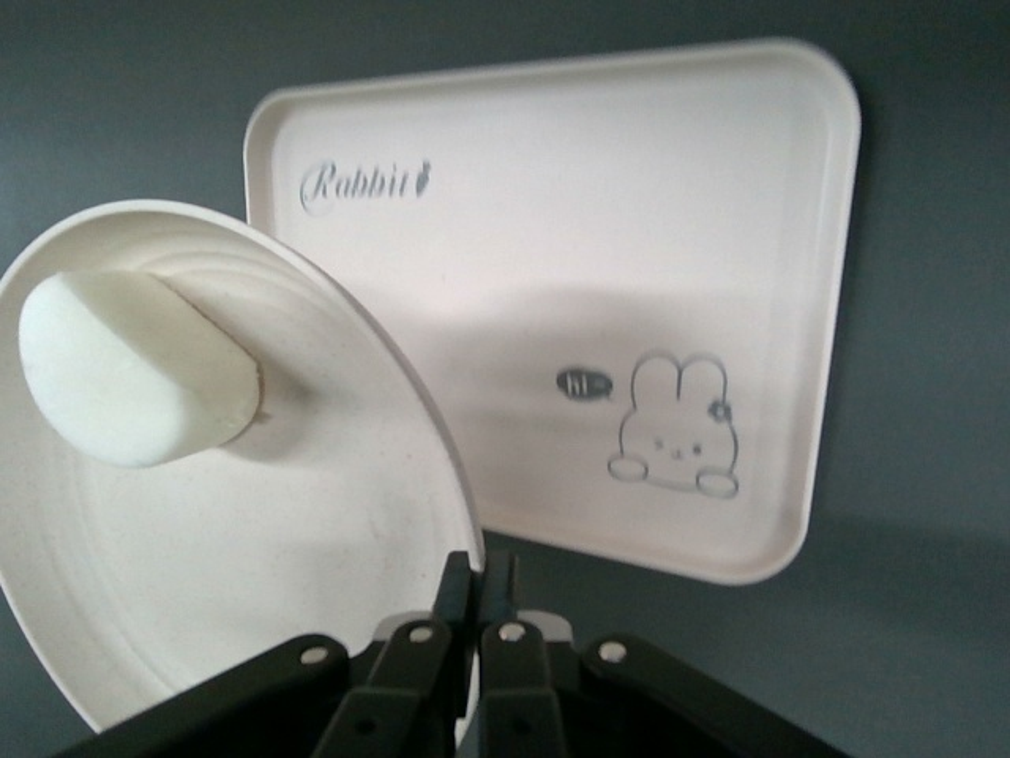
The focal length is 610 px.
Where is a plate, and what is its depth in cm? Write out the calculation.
Location: (594, 245)
Edges: (502, 531), (562, 62)
Size in pixels = √((562 − 502)² + (531 − 62)²) = 473 px
Real size ≈ 22.6 cm
Depth = focal length × real size ÷ size in pixels = 610 × 22.6 ÷ 473 = 29.1 cm
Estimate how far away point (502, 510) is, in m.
0.318
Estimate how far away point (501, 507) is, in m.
0.318
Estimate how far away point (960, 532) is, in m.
0.240
